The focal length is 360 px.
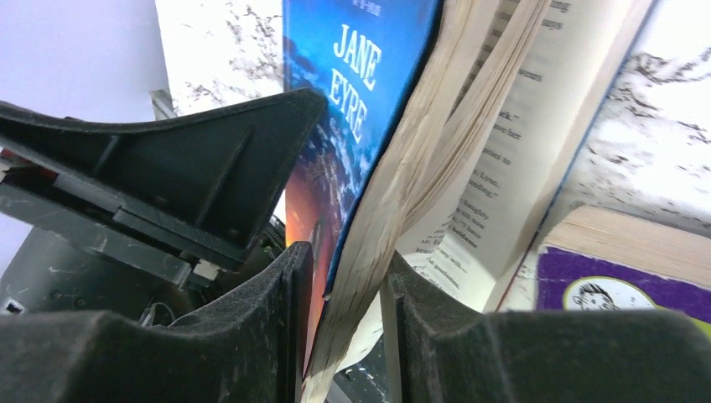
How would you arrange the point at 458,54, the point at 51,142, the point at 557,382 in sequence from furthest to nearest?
1. the point at 51,142
2. the point at 458,54
3. the point at 557,382

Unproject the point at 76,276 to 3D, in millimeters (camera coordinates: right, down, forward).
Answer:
(-111, 29, 142)

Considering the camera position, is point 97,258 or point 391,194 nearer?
point 391,194

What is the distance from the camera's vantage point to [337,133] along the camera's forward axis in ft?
0.50

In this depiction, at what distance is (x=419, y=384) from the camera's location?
0.06m

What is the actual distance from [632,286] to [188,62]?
380 mm

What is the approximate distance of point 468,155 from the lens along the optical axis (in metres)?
0.14

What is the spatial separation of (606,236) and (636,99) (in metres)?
0.04

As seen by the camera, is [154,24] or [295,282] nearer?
[295,282]

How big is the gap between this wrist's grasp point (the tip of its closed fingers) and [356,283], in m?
0.02

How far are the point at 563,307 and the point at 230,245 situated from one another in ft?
0.39

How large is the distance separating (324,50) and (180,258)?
106mm

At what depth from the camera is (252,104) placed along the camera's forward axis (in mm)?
152

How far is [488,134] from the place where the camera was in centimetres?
13.8

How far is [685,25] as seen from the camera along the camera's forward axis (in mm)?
97

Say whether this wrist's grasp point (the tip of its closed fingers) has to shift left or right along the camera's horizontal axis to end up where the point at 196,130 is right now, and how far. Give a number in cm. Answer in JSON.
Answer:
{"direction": "left", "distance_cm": 5.9}

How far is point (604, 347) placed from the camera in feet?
0.10

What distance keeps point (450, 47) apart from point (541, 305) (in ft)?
0.27

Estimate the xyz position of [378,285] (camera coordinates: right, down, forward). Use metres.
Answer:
(0.008, 0.030, 0.134)

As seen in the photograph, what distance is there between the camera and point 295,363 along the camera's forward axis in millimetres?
118

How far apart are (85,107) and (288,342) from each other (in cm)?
45.1

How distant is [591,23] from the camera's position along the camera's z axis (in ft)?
0.36

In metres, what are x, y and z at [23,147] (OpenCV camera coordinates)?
(-0.108, -0.018, 0.116)

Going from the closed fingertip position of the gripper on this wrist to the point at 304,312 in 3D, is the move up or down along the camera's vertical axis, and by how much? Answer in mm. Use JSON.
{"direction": "down", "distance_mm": 22}

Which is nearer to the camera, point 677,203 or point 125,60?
point 677,203

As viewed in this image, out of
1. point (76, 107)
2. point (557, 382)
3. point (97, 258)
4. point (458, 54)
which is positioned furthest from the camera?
point (76, 107)

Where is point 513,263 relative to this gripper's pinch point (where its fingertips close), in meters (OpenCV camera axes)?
(0.074, 0.007, 0.011)
